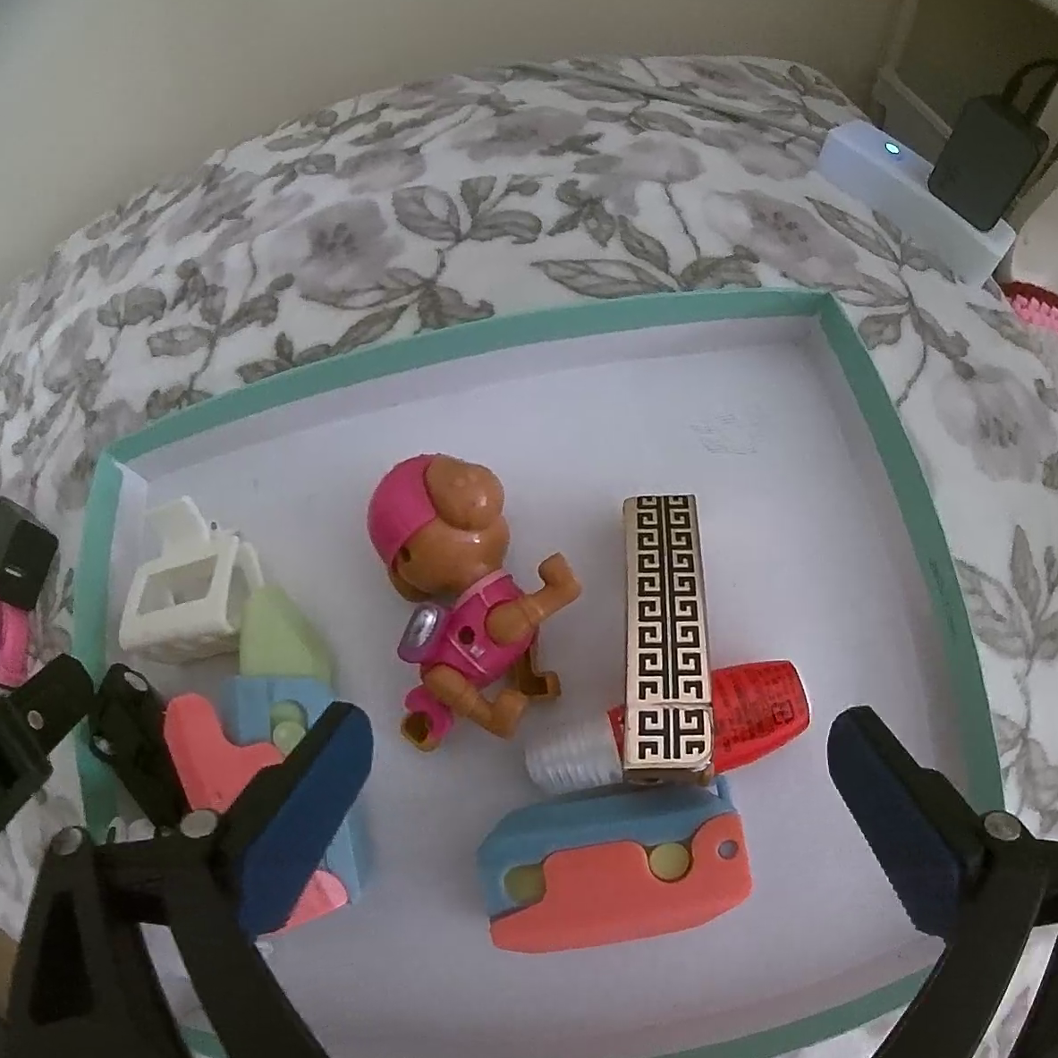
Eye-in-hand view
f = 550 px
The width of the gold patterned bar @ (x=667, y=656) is 0.02 m.
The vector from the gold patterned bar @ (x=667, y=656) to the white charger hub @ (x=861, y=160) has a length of 0.28 m.
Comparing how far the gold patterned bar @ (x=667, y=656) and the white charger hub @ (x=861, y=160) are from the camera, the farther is the white charger hub.
